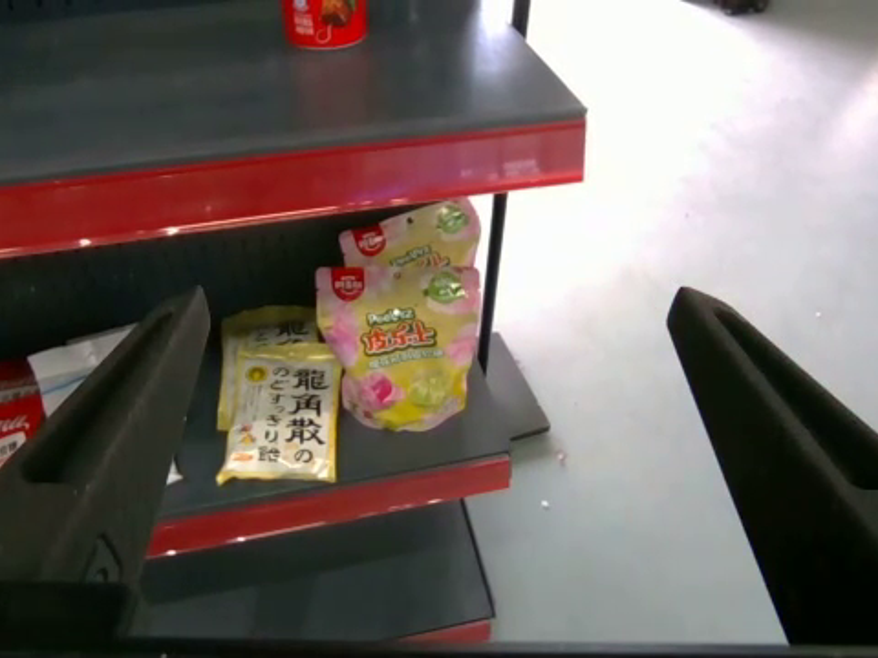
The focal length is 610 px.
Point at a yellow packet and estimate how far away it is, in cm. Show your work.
Pixel: (282, 393)
Edges: (236, 412), (336, 417)
Size in pixels = √((336 - 236)² + (417 - 412)²) = 100 px
Physical size ≈ 12.0 cm
Distance = focal length × physical size / size in pixels = 610 × 12.0 / 100 = 73.2 cm
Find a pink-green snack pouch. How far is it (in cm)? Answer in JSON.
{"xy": [401, 329], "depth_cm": 65.4}
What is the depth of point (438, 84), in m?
0.420
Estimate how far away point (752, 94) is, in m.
2.432
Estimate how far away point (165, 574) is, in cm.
101.5
